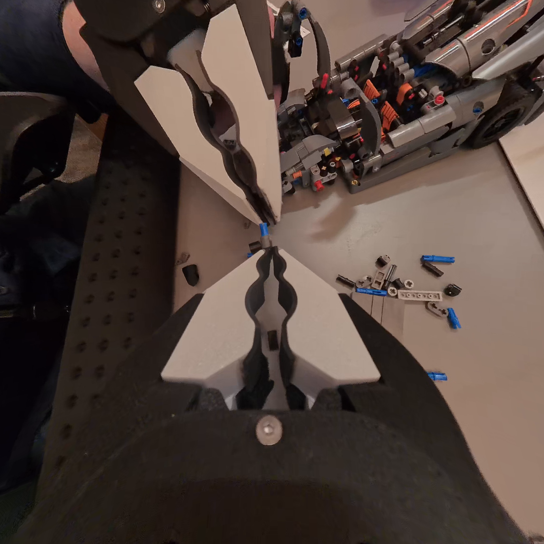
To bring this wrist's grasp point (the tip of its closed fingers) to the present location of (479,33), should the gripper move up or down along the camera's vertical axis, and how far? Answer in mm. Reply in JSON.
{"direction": "up", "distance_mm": 153}

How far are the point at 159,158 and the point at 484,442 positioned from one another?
379 mm

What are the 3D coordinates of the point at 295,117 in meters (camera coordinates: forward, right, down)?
(0.213, 0.022, -0.144)

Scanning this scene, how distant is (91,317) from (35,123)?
16.6 cm

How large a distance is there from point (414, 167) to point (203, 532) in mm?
271

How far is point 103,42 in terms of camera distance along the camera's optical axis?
0.116 metres

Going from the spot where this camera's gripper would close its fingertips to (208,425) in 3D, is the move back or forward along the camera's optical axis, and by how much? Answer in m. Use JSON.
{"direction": "back", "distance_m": 0.103}

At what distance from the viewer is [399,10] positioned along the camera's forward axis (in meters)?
0.290

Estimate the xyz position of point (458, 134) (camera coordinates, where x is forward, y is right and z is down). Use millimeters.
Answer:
(194, 158, -117)

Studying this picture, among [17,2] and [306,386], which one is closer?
[306,386]

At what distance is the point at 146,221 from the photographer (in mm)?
232

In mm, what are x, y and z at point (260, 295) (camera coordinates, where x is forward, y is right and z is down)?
(106, -5, 11)

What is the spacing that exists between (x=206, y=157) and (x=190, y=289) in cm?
13.2

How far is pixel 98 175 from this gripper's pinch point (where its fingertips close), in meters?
0.248

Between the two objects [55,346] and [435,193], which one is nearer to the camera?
[435,193]

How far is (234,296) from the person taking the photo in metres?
0.092

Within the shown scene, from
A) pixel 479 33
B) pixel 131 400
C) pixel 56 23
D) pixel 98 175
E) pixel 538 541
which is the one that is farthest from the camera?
pixel 98 175

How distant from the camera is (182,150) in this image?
0.429ft

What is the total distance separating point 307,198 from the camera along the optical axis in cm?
23.3

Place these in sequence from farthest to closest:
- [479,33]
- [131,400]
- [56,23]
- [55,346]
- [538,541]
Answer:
[55,346] → [56,23] → [479,33] → [538,541] → [131,400]

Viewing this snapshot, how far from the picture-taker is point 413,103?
19.1 centimetres

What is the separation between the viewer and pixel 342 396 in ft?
0.198

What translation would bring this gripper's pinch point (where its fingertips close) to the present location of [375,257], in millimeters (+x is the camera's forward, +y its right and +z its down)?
(52, 93, 2)

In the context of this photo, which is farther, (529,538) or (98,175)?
(98,175)

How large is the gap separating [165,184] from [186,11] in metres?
0.162

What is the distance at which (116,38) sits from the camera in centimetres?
11.1

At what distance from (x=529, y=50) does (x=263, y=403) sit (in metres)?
0.310
